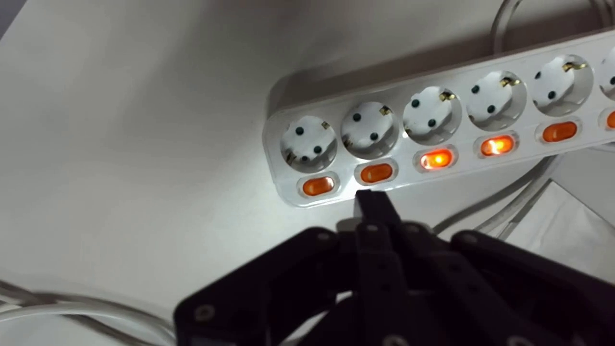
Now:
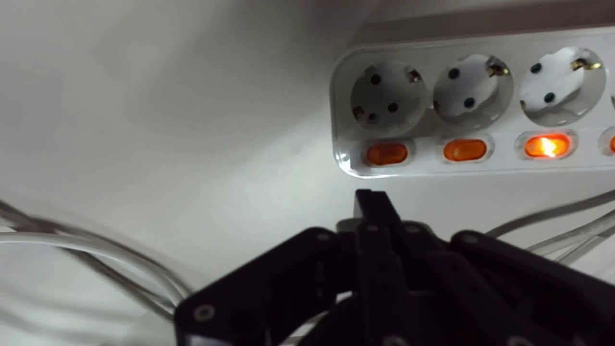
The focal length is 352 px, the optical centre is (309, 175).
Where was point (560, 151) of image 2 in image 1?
[446, 162]
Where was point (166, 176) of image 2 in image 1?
[147, 235]
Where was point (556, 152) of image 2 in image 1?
[443, 163]
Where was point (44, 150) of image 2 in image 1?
[41, 231]
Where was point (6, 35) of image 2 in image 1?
[1, 144]
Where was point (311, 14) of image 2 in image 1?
[243, 89]
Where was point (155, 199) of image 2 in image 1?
[141, 257]
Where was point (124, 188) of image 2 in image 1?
[113, 252]
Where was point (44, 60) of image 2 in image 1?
[35, 158]
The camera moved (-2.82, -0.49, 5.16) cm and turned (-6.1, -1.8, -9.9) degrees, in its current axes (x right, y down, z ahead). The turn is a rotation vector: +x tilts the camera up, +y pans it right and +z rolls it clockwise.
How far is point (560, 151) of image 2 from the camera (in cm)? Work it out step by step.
Same point in image 1: (446, 162)
Lens distortion: small
Without the rotation = (446, 162) rotated by (6.1, 1.8, 9.9) degrees = (463, 149)
Parallax in x = 463 - 560 = -97 px
Pixels from centre = 463 - 309 = 154 px
Depth = (focal length * move right - pixels from centre * move ahead) / parallax = (352 * (-2.82) - 154 * 5.16) / (-97) = (-992.64 - 794.64) / (-97) = -1787.28 / (-97) = 18.4 cm
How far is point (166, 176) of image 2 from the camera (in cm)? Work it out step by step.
Same point in image 1: (147, 235)
Lens distortion: small
Without the rotation = (147, 235) rotated by (6.1, 1.8, 9.9) degrees = (157, 170)
Parallax in x = 157 - 166 = -9 px, too small to triangulate
Depth ≈ 24.9 cm
